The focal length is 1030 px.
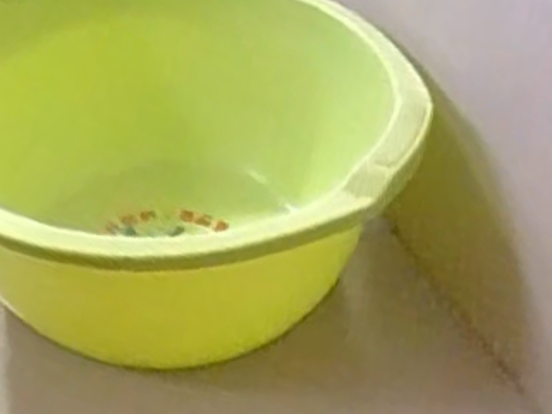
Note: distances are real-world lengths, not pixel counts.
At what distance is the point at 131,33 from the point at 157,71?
4.4cm

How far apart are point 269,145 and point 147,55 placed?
0.488 ft

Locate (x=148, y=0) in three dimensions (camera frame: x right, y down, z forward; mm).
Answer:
(-121, -196, 1006)

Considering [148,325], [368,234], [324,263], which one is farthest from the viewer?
[368,234]

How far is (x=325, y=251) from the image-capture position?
75.8 centimetres

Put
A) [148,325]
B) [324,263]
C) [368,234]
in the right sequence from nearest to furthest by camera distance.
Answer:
[324,263] → [148,325] → [368,234]

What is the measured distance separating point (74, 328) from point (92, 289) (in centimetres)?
4.3

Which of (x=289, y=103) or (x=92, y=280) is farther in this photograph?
(x=289, y=103)

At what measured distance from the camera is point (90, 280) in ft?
2.785

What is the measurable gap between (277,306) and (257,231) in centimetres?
13.1

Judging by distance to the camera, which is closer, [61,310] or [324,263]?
[324,263]

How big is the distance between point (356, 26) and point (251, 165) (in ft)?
0.574

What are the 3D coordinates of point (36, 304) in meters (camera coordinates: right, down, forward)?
(-0.206, 0.085, 0.897)

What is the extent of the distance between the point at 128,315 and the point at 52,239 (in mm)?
188

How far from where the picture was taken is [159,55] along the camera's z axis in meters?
1.011

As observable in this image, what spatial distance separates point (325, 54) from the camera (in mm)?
942

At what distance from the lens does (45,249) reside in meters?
0.675

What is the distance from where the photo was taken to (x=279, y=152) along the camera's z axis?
0.984m

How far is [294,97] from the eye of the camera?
967 millimetres

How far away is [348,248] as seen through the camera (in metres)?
0.751

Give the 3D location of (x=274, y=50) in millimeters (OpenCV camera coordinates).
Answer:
(-1, -145, 969)

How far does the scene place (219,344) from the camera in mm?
826
